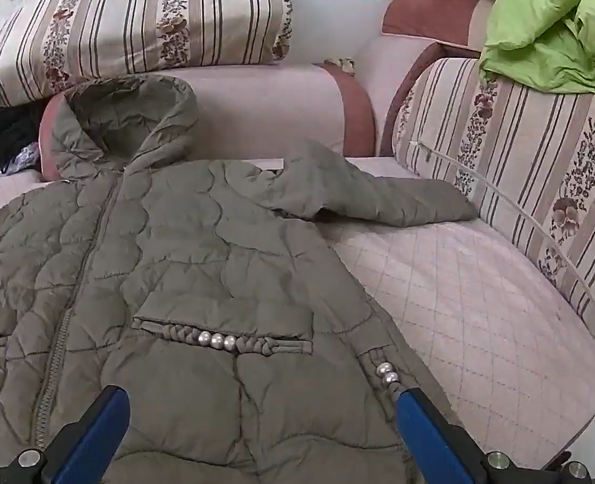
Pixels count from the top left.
(1) Which is closer to where the photo was taken from, the spot at 156,304 or the spot at 56,242?
Solution: Should be the spot at 156,304.
(2) How far away from the viewer does the spot at 332,476 sit?
Solution: I'd say 14.7 cm.
(3) The spot at 116,236 is less than 50 cm from camera, true?
Solution: Yep.
(4) Estimate how far from the lens the spot at 256,424 is.
Solution: The camera is 16.9 cm from the spot at 256,424.
